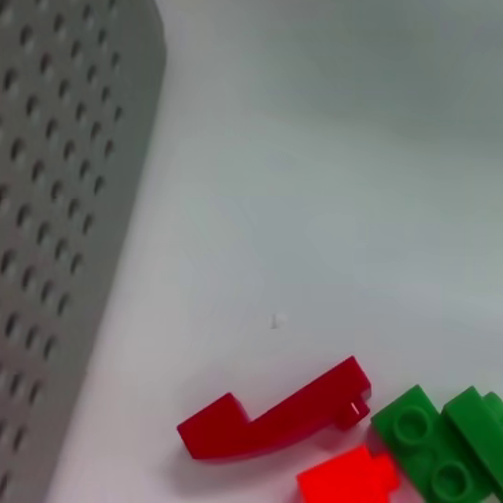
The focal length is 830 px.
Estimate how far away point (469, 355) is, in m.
0.226
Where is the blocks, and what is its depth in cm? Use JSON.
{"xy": [276, 413], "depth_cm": 21.0}
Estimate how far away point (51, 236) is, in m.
0.187
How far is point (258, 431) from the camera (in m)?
0.208
